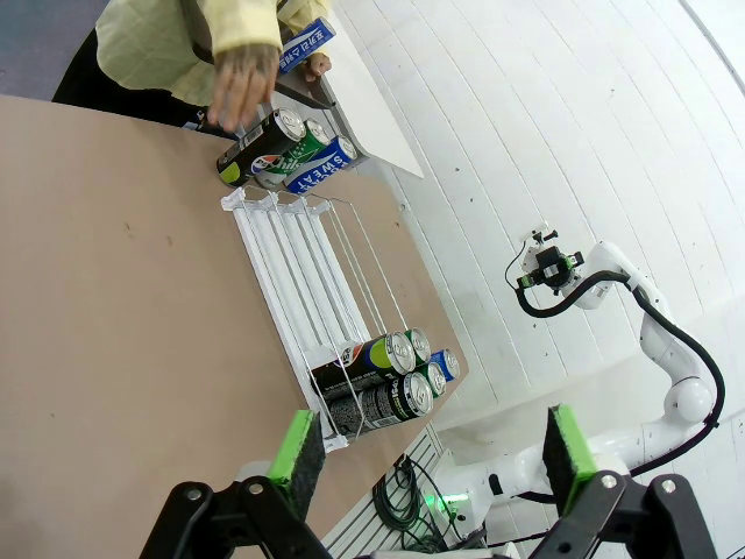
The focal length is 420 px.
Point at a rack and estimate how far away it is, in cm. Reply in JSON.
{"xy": [311, 303], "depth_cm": 63.6}
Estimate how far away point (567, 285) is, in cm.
86.9
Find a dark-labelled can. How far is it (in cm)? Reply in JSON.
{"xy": [381, 360], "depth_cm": 49.5}
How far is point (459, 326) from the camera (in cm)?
203.0
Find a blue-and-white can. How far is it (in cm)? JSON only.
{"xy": [340, 151], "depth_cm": 66.6}
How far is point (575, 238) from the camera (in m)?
1.746
